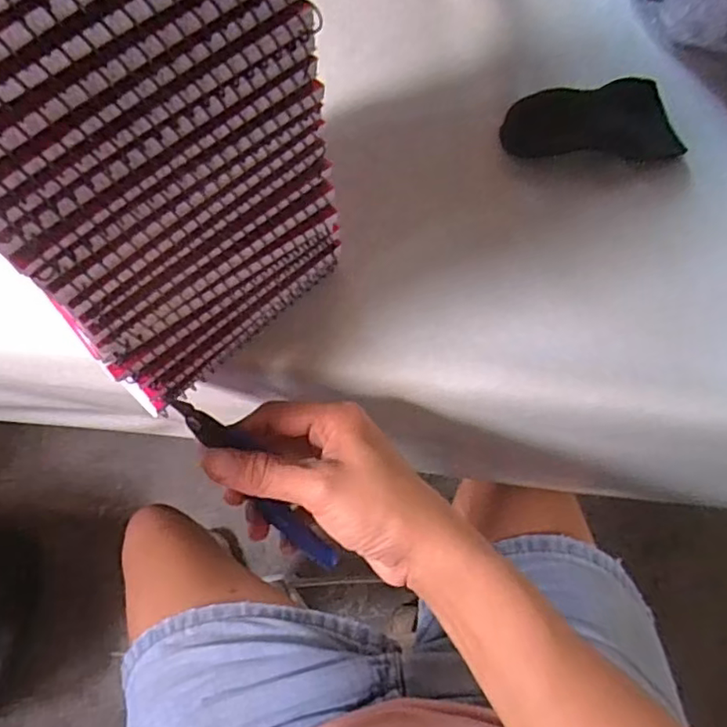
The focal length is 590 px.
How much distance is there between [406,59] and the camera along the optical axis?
0.390 m

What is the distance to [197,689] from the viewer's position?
1.345ft

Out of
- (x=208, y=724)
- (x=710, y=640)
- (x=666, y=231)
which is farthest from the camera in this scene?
(x=710, y=640)

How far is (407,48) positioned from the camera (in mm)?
393

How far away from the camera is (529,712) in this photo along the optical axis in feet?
0.868

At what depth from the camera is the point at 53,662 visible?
93.6 centimetres

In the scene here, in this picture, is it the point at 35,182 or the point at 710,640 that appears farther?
the point at 710,640

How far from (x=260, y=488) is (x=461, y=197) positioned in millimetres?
212

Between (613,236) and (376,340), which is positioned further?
(613,236)

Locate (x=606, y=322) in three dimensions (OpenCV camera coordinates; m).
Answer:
(0.137, -0.023, 0.335)

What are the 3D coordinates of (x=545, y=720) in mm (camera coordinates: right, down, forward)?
(80, 157, 261)

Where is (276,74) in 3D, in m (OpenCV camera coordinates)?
(-0.030, -0.101, 0.207)

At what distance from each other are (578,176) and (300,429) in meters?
0.234

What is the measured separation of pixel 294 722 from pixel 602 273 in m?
0.344

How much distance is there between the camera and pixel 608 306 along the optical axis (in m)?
0.338

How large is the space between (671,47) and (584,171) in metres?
0.129

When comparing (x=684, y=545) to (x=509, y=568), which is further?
(x=684, y=545)

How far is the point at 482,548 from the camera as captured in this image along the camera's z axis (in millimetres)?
270

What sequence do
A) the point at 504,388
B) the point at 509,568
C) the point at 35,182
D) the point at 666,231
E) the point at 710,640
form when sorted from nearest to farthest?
1. the point at 35,182
2. the point at 509,568
3. the point at 504,388
4. the point at 666,231
5. the point at 710,640

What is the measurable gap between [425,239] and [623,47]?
0.227 meters

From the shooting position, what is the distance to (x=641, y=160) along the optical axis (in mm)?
370

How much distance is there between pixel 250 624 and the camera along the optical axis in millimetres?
445

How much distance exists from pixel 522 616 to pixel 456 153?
0.870 ft
